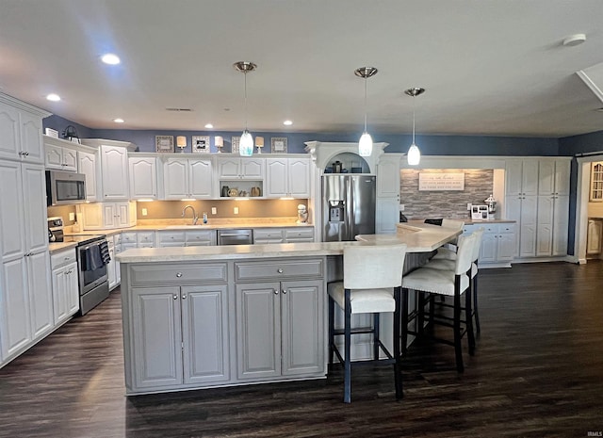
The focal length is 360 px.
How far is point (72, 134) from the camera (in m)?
5.09
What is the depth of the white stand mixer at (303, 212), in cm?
670.7
